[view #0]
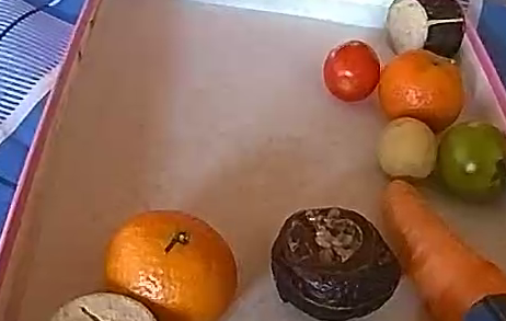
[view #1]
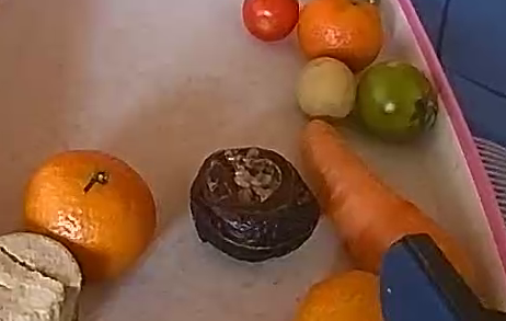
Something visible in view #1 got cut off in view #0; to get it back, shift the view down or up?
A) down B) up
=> A)
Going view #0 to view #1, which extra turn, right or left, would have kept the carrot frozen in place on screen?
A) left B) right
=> A)
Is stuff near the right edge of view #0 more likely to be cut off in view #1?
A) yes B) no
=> B)
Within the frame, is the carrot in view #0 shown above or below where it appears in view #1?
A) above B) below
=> B)
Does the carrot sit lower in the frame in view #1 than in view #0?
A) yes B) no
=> B)
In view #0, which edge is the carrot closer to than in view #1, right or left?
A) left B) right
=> B)
